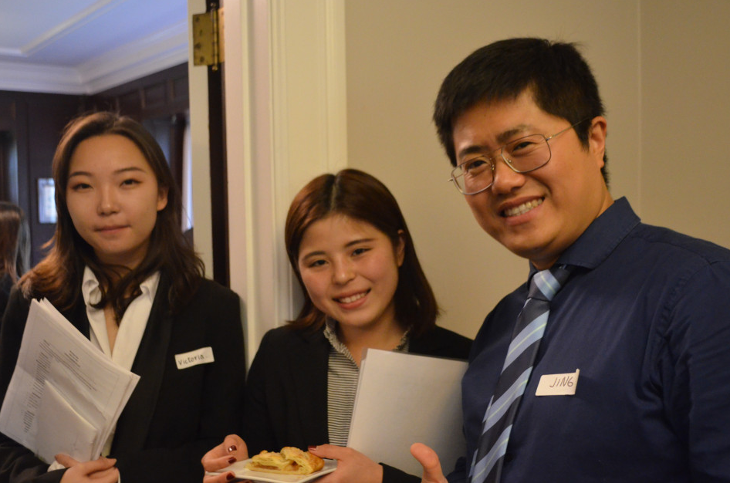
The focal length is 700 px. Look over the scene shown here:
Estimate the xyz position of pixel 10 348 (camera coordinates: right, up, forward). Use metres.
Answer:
(-0.91, -0.27, 1.78)

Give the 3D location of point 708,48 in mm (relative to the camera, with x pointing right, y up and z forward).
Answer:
(1150, 644, 2336)

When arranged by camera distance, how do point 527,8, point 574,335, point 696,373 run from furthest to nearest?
point 527,8, point 574,335, point 696,373

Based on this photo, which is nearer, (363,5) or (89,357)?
(89,357)

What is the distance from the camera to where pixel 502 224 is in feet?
4.15

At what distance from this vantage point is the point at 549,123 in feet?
3.95

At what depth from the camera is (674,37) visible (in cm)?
243

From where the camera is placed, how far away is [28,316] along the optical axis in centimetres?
167

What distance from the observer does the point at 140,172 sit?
178cm

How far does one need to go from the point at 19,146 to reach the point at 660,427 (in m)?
7.26

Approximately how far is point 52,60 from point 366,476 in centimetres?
674

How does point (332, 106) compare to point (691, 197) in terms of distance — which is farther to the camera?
point (691, 197)

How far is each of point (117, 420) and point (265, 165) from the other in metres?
0.72

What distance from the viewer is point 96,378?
152 cm

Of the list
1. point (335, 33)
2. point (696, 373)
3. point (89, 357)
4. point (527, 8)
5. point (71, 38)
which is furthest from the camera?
point (71, 38)

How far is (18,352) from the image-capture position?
5.85ft

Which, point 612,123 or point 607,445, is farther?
point 612,123

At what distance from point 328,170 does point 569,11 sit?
1111mm

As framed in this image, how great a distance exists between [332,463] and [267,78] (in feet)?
3.14

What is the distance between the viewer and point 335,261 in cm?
163

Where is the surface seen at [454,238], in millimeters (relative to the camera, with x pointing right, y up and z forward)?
(264, 10, 2064)

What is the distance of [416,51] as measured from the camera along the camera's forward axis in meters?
1.97

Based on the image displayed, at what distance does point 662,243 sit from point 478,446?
485 mm
